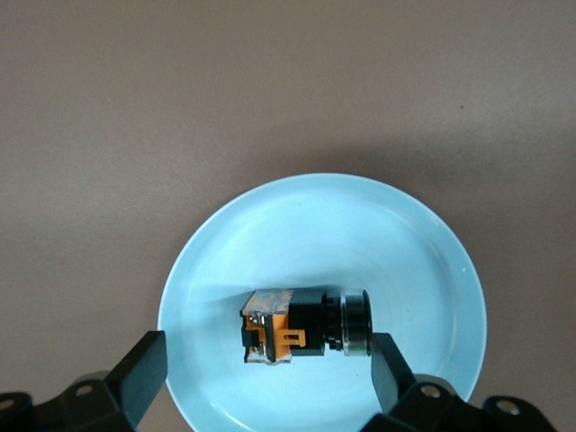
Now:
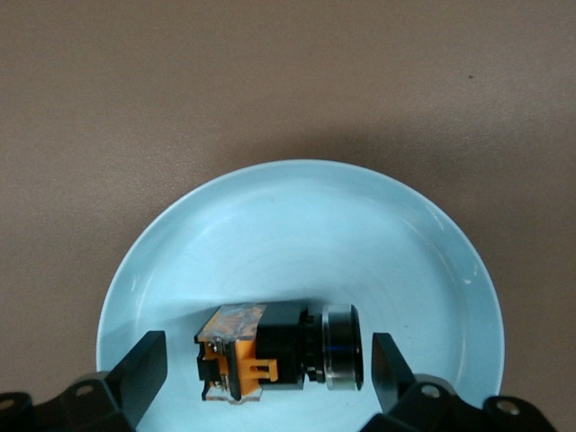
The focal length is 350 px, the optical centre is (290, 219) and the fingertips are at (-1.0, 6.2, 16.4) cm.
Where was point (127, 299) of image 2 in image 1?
[181, 285]
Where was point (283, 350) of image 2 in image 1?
[310, 323]
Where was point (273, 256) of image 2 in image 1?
[298, 250]
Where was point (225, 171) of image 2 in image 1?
[260, 182]
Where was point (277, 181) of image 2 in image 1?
[304, 190]
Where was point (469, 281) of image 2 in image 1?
[459, 275]
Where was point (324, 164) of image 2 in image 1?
[342, 176]
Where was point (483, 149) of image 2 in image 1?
[472, 166]
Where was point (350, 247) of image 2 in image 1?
[362, 244]
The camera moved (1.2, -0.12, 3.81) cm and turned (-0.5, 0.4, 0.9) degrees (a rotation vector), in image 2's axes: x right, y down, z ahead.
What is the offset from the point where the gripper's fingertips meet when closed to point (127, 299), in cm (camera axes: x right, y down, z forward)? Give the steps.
Match in image 1: (181, 285)
Lens distortion: small
Without the rotation = (181, 285) rotated by (0.5, -0.4, -0.9) degrees = (180, 284)
Parallax in x = 180 - 127 = 53 px
Pixels from centre = 180 - 290 = -110 px
Depth = (focal length · move right - pixels from centre · move ahead) / parallax = (350 · 1.2 - (-110) · 3.81) / 53 = (420 - (-419.1)) / 53 = 839.1 / 53 = 15.8 cm
Right of the camera = (x - centre x) · depth / focal length = (127 - 290) · 15.8 / 350 = -7.4 cm
Down from the camera = (y - centre y) · depth / focal length = (299 - 219) · 15.8 / 350 = 3.6 cm
Offset = (right, down, depth) - fingertips = (-7.4, 3.6, 15.8) - (-1.0, 6.2, 16.4) = (-6.4, -2.6, -0.6) cm
Would closing now pinch that exact spot? no
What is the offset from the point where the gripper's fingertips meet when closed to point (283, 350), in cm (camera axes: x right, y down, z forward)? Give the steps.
Match in image 1: (310, 323)
Lens distortion: small
Without the rotation = (310, 323) rotated by (0.5, -0.4, -0.9) degrees = (309, 319)
Parallax in y = 319 - 350 = -31 px
Pixels from centre = 319 - 219 = 100 px
Depth = (focal length · move down - pixels from centre · move ahead) / parallax = (350 · (-0.12) - 100 · 3.81) / (-31) = (-42 - 381) / (-31) = -423 / (-31) = 13.6 cm
Right of the camera = (x - centre x) · depth / focal length = (283 - 290) · 13.6 / 350 = -0.3 cm
Down from the camera = (y - centre y) · depth / focal length = (350 - 219) · 13.6 / 350 = 5.1 cm
Offset = (right, down, depth) - fingertips = (-0.3, 5.1, 13.6) - (-1.0, 6.2, 16.4) = (0.7, -1.1, -2.8) cm
Would closing now pinch that exact spot? maybe
